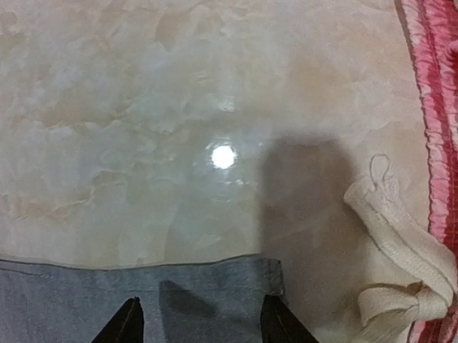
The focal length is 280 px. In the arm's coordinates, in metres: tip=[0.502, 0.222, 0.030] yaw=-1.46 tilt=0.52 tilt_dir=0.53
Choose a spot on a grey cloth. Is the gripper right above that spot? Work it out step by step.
Grey cloth: pixel (6, 312)
Where the gripper would land: (212, 292)
Offset right in the image: about -0.142 m
Offset up in the image: about -0.042 m
Image right, in the arm's axes = (cos(yaw), sin(yaw)) = (cos(-1.46), sin(-1.46)) = (0.111, -0.994)
Image up, in the arm's axes = (-sin(yaw), cos(yaw)) = (0.994, 0.111)
Move = offset right * image right + offset up * image up = -0.142 * (0.111, -0.994) + (-0.042) * (0.994, 0.111) = (-0.058, 0.136) m
Target = tip + move = (0.502, 0.222) + (-0.058, 0.136) = (0.444, 0.358) m
Length of the move = sqrt((-0.058)^2 + 0.136^2) = 0.148 m
Lined up (within 0.02 m)? 0.148 >= 0.02, so no
